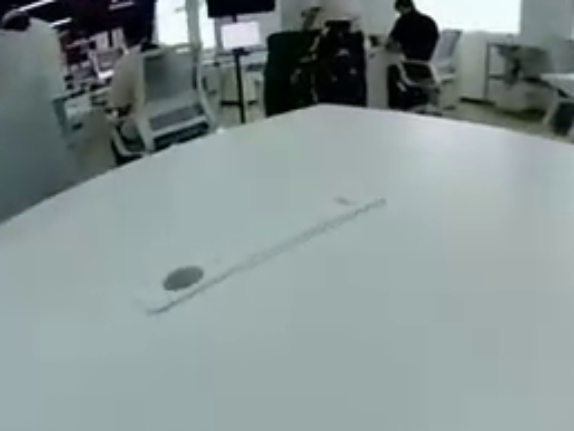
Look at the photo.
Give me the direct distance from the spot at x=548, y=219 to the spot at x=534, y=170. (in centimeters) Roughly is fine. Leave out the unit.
18
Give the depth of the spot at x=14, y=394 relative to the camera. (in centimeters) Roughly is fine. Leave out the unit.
33
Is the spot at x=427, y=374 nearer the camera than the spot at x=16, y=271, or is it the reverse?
spot at x=427, y=374
